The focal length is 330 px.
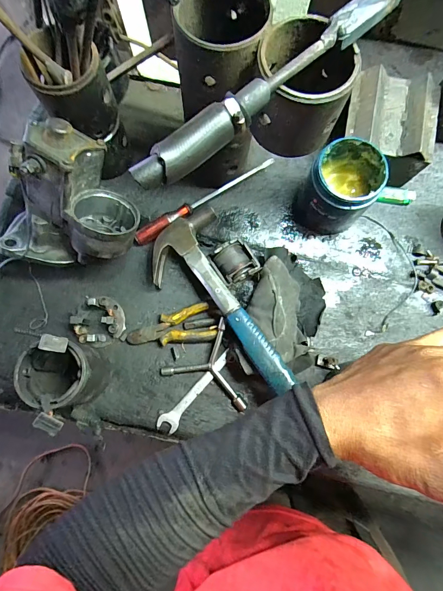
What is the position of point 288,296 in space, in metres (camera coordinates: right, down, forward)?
(0.091, 0.002, 0.448)

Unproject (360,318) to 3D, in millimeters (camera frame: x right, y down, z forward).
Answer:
(202, 33, 475)

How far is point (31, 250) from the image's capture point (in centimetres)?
41.6

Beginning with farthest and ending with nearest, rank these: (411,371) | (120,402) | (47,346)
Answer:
1. (120,402)
2. (47,346)
3. (411,371)

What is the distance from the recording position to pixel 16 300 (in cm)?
47.8

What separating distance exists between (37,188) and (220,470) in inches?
13.74

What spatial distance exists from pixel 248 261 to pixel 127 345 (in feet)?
0.696

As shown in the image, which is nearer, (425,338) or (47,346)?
(425,338)

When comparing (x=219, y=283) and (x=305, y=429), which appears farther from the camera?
(x=219, y=283)

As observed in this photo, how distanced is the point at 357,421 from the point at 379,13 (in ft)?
1.048

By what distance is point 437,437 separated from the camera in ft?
0.649

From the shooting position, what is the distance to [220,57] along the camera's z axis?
0.959 feet

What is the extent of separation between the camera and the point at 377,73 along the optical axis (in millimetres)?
434

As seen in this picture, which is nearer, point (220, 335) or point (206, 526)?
point (206, 526)

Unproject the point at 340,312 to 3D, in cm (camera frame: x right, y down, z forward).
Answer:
(17.2, 2.4, 47.7)

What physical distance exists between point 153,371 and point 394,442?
1.096ft

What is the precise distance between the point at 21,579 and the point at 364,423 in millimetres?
238

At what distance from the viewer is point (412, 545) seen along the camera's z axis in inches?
47.75

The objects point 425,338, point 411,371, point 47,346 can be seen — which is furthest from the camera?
point 47,346

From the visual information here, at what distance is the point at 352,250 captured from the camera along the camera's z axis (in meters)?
0.492

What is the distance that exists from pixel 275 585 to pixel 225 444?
216 millimetres

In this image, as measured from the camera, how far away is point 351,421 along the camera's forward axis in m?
0.217

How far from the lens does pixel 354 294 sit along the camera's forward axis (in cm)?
48.0
